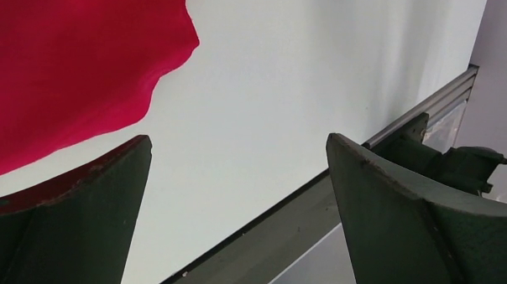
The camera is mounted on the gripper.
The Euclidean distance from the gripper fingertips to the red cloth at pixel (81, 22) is 0.109 meters.
